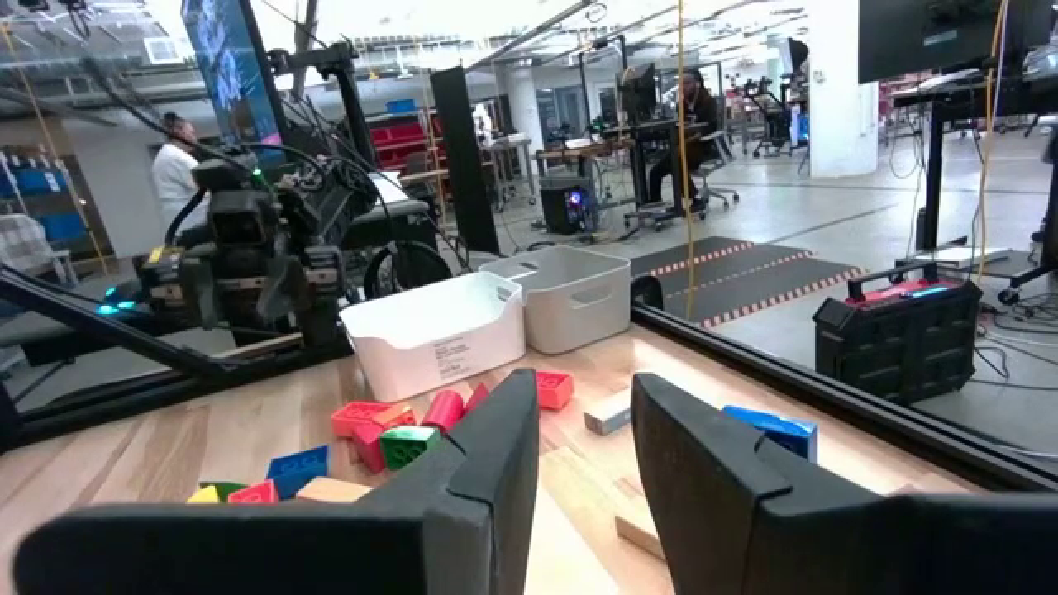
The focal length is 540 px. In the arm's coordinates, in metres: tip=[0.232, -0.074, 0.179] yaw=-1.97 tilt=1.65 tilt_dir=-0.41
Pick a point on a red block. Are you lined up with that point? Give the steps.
Red block: at (552, 380)
Where the gripper would land if lowered vertically: below the image
Gap right in the image ≈ -0.021 m
Gap up in the image ≈ 0.368 m
Image right, in the arm's axes = (cos(yaw), sin(yaw)) = (cos(-1.97), sin(-1.97)) = (-0.389, -0.921)
Image up, in the arm's axes = (-sin(yaw), cos(yaw)) = (0.921, -0.389)
Move = gap right × image right + gap up × image up = -0.021 × (-0.389, -0.921) + 0.368 × (0.921, -0.389) = (0.347, -0.124) m
Goal = tip + move = (0.232, -0.074) + (0.347, -0.124) = (0.579, -0.198) m
Length of the move = √(0.347² + (-0.124)²) = 0.368 m
Lined up (within 0.02 m)? 0.368 ≥ 0.02, so no
